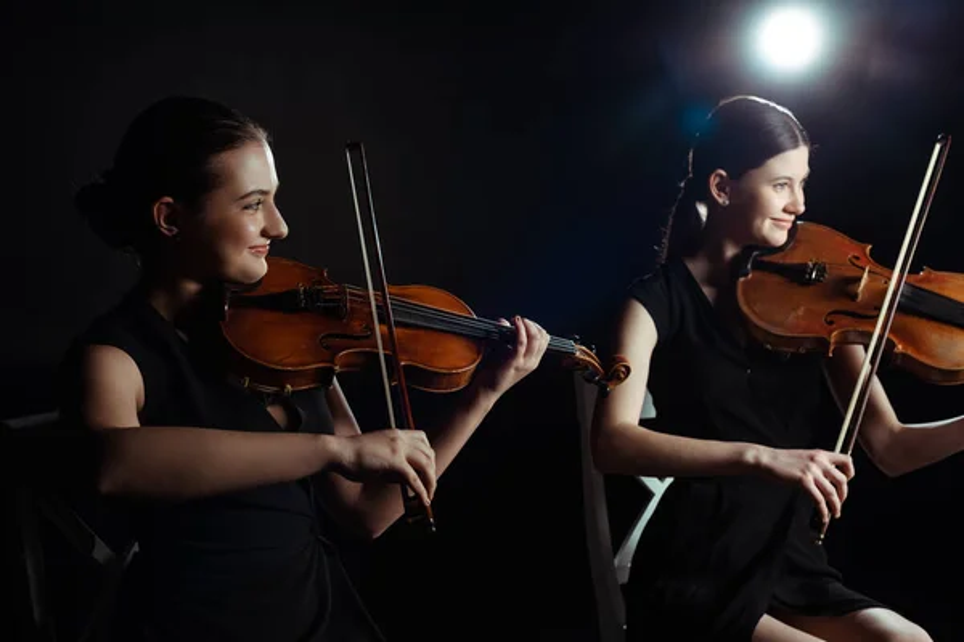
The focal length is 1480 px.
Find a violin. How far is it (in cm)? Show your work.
Location: (370, 331)
Endpoints: (222, 302), (624, 379)
Size in pixels = √((624 − 222)² + (379 − 302)²) = 409 px
Real size ≈ 55.7 cm
Depth = focal length × real size / size in pixels = 1480 × 55.7 / 409 = 201.6 cm
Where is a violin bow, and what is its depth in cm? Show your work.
Location: (889, 307)
Endpoints: (818, 541), (943, 134)
Size in pixels = √((943 − 818)² + (541 − 134)²) = 426 px
Real size ≈ 61.8 cm
Depth = focal length × real size / size in pixels = 1480 × 61.8 / 426 = 214.7 cm
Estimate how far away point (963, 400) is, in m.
2.65
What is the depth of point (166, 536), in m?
1.90
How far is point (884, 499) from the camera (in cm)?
269.0
